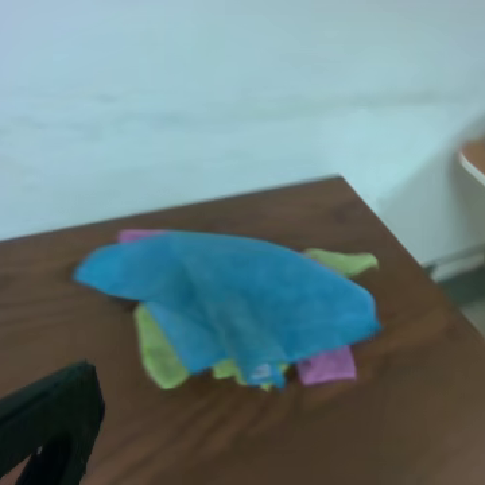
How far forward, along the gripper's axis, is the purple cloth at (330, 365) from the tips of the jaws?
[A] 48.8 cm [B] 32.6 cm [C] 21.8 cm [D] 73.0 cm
B

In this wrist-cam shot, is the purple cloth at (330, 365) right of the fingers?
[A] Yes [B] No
A

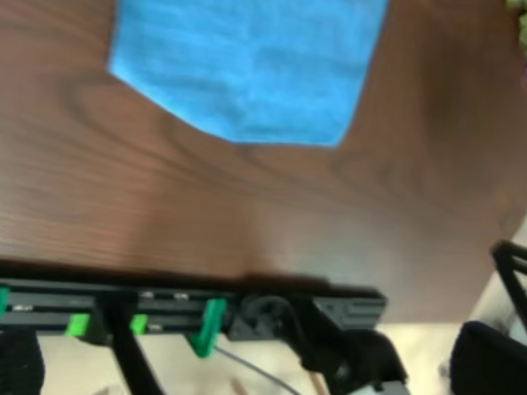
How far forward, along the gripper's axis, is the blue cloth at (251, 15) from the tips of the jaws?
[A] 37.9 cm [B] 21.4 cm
A

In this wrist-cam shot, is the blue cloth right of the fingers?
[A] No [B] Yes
B

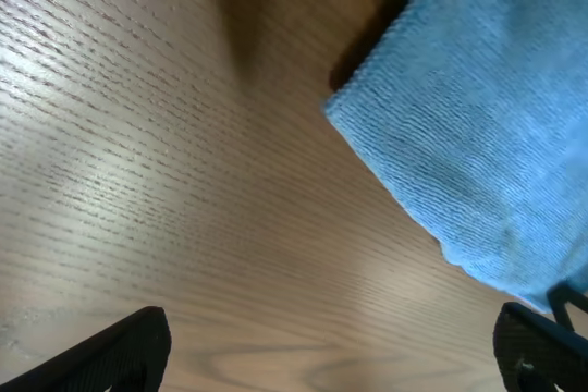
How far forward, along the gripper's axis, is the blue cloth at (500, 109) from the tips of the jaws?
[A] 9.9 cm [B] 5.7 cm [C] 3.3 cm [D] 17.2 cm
A

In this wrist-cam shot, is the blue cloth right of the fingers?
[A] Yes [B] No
A

